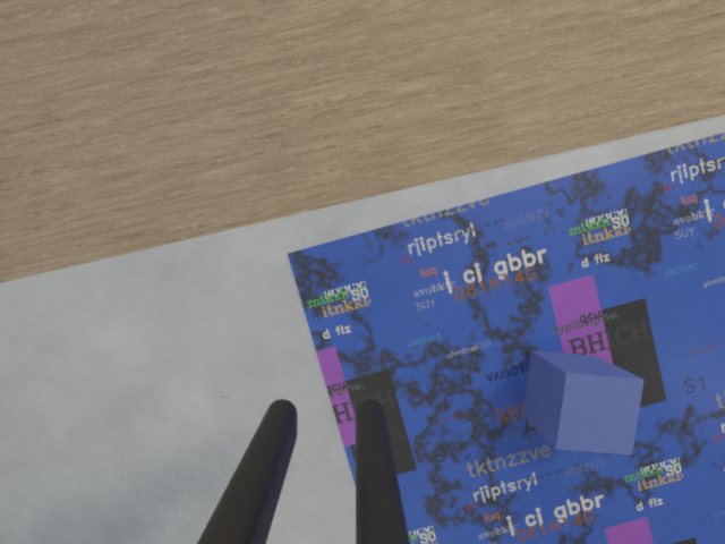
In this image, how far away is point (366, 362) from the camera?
11.01 inches

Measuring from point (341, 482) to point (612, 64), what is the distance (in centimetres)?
127.4

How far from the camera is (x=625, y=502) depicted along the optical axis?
11.55 inches

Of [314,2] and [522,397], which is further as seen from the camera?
[314,2]

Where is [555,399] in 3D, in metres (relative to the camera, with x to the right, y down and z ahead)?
(0.119, 0.078, 0.244)

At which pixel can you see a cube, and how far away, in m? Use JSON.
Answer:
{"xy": [582, 402], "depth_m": 0.236}

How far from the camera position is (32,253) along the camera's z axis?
1.085 m

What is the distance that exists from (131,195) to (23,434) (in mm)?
945

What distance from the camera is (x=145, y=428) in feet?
0.921

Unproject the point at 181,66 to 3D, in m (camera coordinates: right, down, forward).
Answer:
(-0.480, -0.546, 1.052)

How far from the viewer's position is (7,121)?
1.054 meters

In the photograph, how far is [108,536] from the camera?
287mm

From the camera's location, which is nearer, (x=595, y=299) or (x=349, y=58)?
(x=595, y=299)

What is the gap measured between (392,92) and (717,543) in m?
1.052

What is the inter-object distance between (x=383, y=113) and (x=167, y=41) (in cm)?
60.1

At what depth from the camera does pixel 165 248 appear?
0.270 meters

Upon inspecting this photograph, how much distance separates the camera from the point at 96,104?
1.055 m
